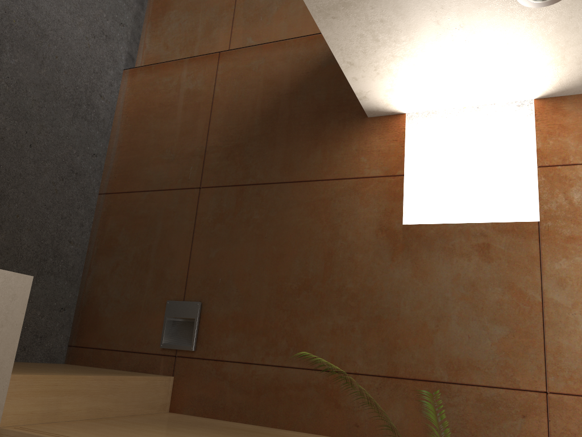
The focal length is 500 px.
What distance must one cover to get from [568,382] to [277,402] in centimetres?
127

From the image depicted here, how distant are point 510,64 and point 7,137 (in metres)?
2.54

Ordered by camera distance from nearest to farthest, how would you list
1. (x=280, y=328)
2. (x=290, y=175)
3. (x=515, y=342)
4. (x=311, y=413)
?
1. (x=515, y=342)
2. (x=311, y=413)
3. (x=280, y=328)
4. (x=290, y=175)

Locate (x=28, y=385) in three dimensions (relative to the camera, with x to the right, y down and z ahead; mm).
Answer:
(-987, 628, 1897)

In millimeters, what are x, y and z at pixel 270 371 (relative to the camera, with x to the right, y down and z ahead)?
(-100, 761, 2504)

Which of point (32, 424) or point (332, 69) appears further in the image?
point (332, 69)

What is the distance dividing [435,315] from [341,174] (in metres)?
0.86

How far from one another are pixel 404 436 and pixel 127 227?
2.00 m

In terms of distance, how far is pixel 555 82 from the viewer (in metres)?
2.23

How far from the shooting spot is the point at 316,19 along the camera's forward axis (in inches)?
77.3

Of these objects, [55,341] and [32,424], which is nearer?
[32,424]

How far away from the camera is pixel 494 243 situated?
2.26 metres

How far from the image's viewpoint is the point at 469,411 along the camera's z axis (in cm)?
211

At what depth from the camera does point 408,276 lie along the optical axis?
2.37 meters

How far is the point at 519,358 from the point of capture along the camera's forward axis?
2.10 meters

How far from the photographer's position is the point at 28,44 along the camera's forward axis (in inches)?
113

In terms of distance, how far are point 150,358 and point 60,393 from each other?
31.1 inches

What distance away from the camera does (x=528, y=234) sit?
2.22 metres

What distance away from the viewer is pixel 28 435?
5.66 feet

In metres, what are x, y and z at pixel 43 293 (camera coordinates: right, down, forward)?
(-1.43, 0.43, 2.91)

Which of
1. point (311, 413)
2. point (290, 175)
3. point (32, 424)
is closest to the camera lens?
point (32, 424)

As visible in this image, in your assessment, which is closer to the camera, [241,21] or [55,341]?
[55,341]

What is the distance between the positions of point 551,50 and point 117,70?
8.95ft
